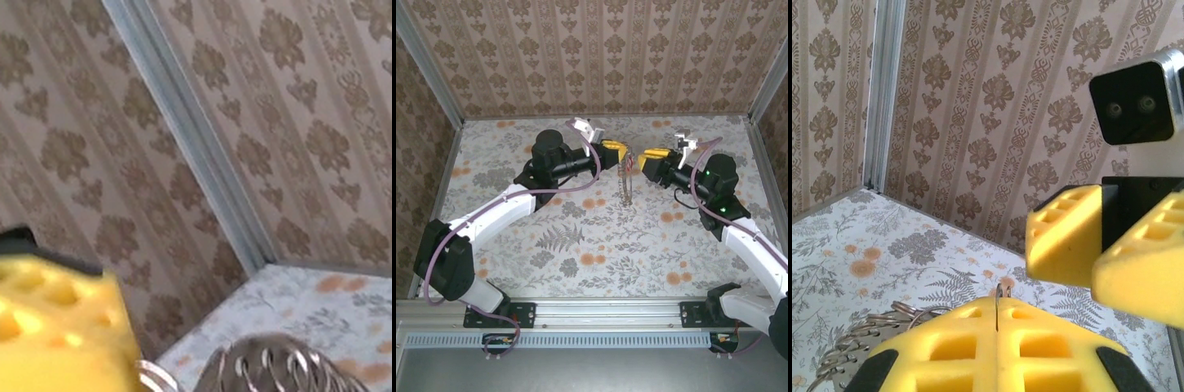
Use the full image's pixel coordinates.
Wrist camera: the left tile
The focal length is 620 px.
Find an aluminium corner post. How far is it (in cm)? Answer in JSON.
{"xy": [163, 79], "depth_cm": 85.1}
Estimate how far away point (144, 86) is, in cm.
86.0
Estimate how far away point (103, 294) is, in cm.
14.8
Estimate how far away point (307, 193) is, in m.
0.819
